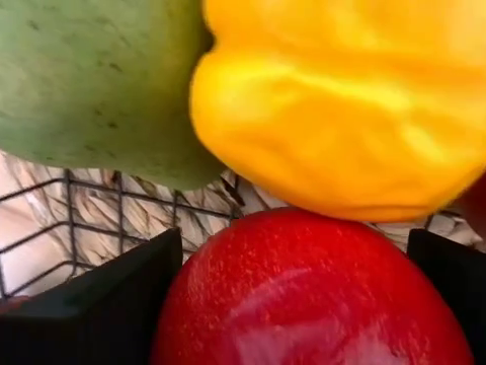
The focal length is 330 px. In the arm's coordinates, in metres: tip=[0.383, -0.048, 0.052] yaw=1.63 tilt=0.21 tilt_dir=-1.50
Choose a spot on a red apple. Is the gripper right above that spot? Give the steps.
Red apple: at (297, 292)
Where the gripper would land: (300, 241)
Gap right in the image: about 0.004 m
Gap up in the image: about 0.013 m (as if seen from straight overhead; perspective puts the point's pixel below the landing spot)
Image right, in the arm's axes = (cos(yaw), sin(yaw)) = (cos(1.63), sin(1.63)) = (-0.059, 0.998)
Image up, in the arm's axes = (-sin(yaw), cos(yaw)) = (-0.998, -0.059)
Move = gap right * image right + gap up * image up = 0.004 * (-0.059, 0.998) + 0.013 * (-0.998, -0.059) = (-0.013, 0.003) m
Target = tip + move = (0.383, -0.048) + (-0.013, 0.003) = (0.370, -0.045) m
Distance to move = sqrt((-0.013)^2 + 0.003^2) = 0.013 m
Lined up (within 0.02 m)? 0.013 < 0.02, so yes
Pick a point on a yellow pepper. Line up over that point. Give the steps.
Yellow pepper: at (357, 92)
Where the gripper would land: (300, 241)
Gap right in the image: about 0.012 m
Gap up in the image: about 0.050 m
Image right, in the arm's axes = (cos(yaw), sin(yaw)) = (cos(1.63), sin(1.63)) = (-0.059, 0.998)
Image up, in the arm's axes = (-sin(yaw), cos(yaw)) = (-0.998, -0.059)
Move = gap right * image right + gap up * image up = 0.012 * (-0.059, 0.998) + 0.050 * (-0.998, -0.059) = (-0.051, 0.009) m
Target = tip + move = (0.383, -0.048) + (-0.051, 0.009) = (0.332, -0.039) m
Distance to move = sqrt((-0.051)^2 + 0.009^2) = 0.052 m
Lined up before the move (within 0.02 m)? 0.052 >= 0.02, so no
